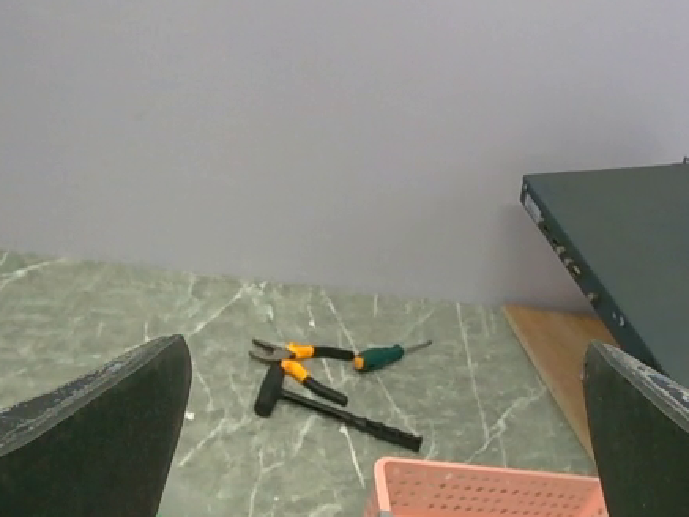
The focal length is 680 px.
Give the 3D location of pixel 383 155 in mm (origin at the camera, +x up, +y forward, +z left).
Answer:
(142, 941, -56)

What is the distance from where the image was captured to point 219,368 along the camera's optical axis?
0.84 metres

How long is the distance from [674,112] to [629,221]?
9.99 inches

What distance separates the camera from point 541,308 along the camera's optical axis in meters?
1.19

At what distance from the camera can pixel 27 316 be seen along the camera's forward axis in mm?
812

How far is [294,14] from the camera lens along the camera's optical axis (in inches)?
31.71

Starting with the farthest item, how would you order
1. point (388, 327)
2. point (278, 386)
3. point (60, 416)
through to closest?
point (388, 327) > point (278, 386) > point (60, 416)

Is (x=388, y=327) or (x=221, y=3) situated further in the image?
(x=388, y=327)

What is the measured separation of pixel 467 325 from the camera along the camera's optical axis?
1080 millimetres

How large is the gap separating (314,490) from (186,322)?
28.5 centimetres

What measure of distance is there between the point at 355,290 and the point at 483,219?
0.745ft

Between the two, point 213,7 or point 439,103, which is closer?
point 213,7

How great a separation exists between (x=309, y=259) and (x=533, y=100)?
393 millimetres

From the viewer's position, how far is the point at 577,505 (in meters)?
0.75

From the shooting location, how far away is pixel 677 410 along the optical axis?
9.7 cm

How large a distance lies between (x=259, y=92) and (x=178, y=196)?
17.6 cm

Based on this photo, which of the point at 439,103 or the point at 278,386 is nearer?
the point at 278,386

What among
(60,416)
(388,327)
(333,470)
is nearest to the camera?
(60,416)

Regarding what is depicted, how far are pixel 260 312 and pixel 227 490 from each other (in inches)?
11.89

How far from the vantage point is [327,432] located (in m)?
0.80

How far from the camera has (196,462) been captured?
708 millimetres

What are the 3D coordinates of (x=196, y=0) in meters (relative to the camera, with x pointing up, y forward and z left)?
(0.285, 0.776, 0.162)

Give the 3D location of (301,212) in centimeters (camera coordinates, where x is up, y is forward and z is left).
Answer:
(6.4, 96.6, 5.7)
